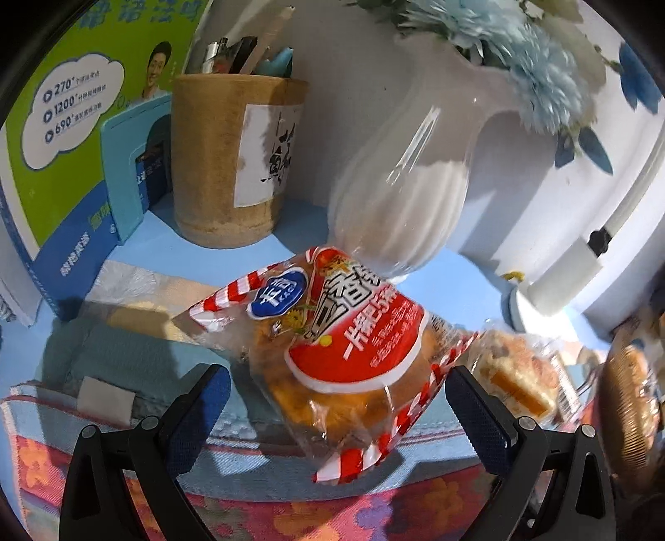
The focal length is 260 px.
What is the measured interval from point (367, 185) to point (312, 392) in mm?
110

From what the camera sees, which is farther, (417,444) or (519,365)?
(519,365)

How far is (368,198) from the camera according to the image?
136 mm

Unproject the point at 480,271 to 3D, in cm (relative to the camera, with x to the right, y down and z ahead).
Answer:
(16.9, -2.5, 26.0)

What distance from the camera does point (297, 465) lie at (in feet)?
0.303

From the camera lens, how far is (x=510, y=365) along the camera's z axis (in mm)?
133

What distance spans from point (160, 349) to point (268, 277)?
7.2 centimetres

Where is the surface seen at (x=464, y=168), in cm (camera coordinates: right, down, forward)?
(7.5, -7.2, 12.1)

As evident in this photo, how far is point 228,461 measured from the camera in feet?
0.277

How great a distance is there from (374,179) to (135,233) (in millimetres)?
184

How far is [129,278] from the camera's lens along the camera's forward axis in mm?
130

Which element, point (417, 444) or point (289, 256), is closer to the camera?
point (417, 444)

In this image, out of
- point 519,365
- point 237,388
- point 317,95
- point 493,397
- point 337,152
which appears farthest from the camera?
point 337,152

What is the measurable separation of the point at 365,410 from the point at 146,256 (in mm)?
174

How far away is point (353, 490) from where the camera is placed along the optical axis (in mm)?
90

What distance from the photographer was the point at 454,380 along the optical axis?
3.78 inches

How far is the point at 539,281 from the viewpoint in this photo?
0.741 feet
